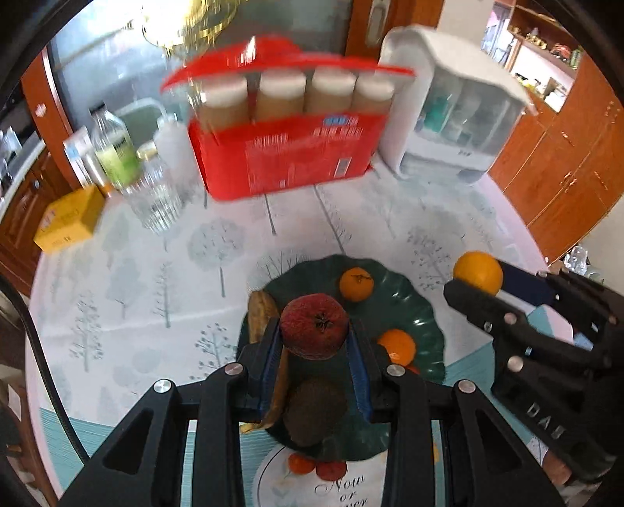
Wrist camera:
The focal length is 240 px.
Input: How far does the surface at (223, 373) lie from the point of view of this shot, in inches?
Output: About 2.8 in from the camera.
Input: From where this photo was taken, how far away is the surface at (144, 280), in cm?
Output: Maybe 28.2 cm.
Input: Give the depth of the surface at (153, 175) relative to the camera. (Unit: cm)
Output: Around 31.5 cm.
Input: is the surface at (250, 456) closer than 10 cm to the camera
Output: no
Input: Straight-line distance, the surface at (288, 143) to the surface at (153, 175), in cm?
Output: About 23.1 cm.
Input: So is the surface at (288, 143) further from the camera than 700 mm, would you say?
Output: no
